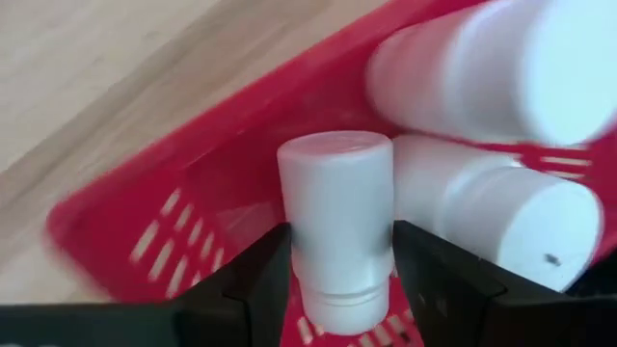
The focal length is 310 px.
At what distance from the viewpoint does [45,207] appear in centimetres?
11.4

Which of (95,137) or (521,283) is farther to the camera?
(95,137)

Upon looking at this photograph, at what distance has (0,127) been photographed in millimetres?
104

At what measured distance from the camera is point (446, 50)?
0.274ft

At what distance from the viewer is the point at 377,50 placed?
0.125 metres

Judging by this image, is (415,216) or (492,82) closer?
(492,82)

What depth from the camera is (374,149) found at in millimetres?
92

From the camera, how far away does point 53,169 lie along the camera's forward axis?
0.111m

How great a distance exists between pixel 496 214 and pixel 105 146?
130 mm

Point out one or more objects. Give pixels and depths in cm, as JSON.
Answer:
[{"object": "white pill bottle", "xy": [335, 217], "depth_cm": 9.4}]

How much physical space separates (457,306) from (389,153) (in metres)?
0.047

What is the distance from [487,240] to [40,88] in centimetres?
14.7

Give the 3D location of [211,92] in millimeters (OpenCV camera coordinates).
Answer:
(-38, -32, 117)

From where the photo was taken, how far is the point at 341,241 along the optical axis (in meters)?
0.096

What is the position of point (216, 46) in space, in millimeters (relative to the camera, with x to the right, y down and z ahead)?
(-35, -47, 113)

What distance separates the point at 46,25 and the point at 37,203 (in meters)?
0.062

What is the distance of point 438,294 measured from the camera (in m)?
0.075

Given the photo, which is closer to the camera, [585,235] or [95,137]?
[585,235]
